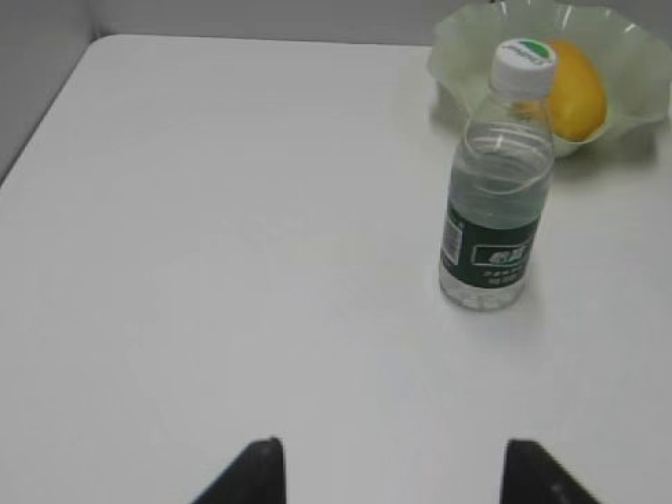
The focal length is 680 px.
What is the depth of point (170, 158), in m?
0.553
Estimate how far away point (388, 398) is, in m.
0.408
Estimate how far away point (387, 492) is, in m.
0.369
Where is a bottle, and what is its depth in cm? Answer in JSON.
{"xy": [504, 159], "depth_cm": 37.2}
